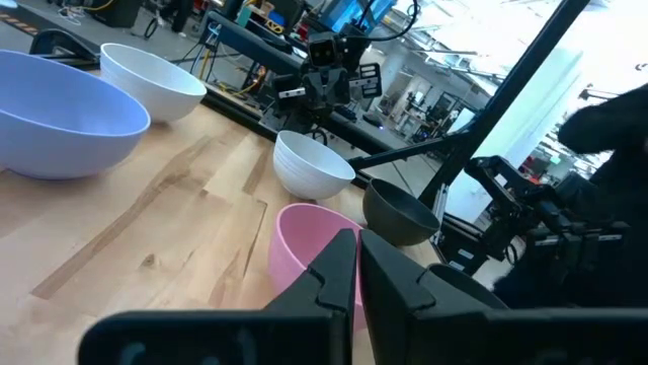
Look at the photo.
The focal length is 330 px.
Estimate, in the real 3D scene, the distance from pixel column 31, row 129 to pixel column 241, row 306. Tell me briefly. roughly 19.4 cm
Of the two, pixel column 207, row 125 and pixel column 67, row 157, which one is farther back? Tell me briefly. Pixel column 207, row 125 is more distant.
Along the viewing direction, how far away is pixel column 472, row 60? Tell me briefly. The camera is 395.7 cm from pixel column 472, row 60.
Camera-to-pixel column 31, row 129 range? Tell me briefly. Somewhere near 22.5 cm.
